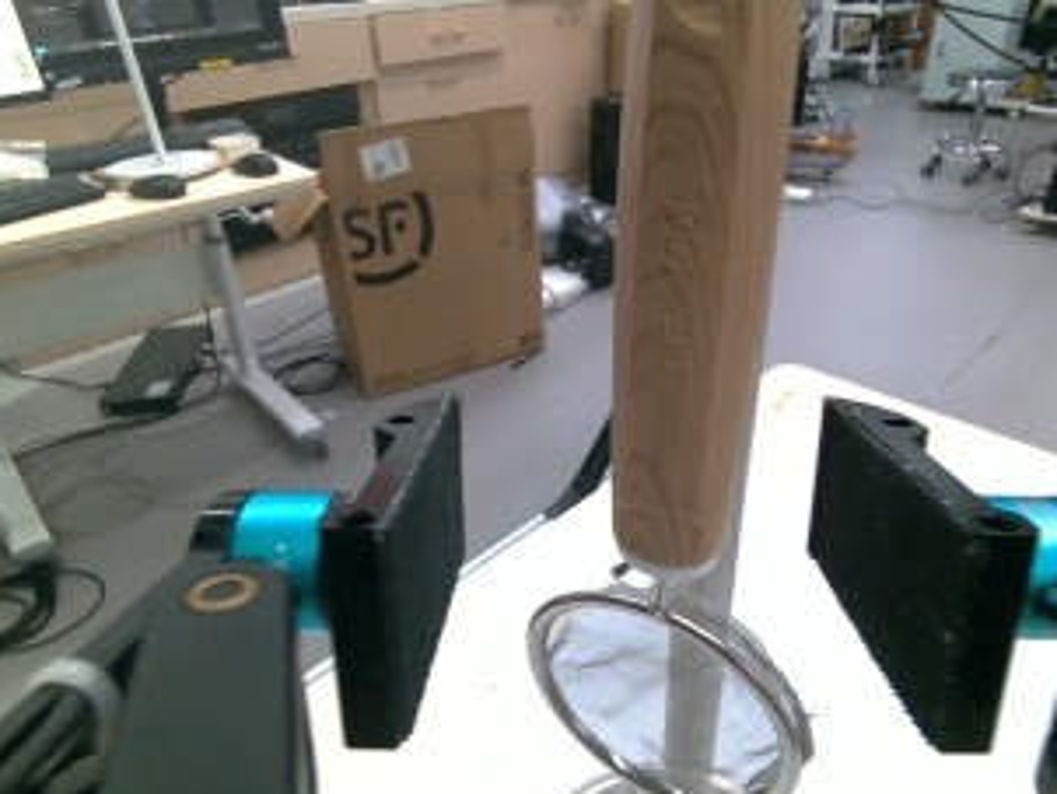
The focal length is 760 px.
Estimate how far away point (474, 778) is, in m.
0.401
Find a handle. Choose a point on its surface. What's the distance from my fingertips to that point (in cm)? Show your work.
Where the fingertips would meet: pixel (632, 470), depth ≈ 11.4 cm
Handle: pixel (712, 47), depth ≈ 10.8 cm
Ahead = object depth - fingertip depth = 10.8 - 11.4 = -0.6 cm
Right of the fingertips ≈ 1.1 cm
Down from the fingertips ≈ -6.1 cm
Distance = sqrt(ahead^2 + right^2 + down^2) = sqrt((-0.6)^2 + 1.1^2 + (-6.1)^2) = 6.2 cm
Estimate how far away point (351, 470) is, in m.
1.699
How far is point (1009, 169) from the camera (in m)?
3.520
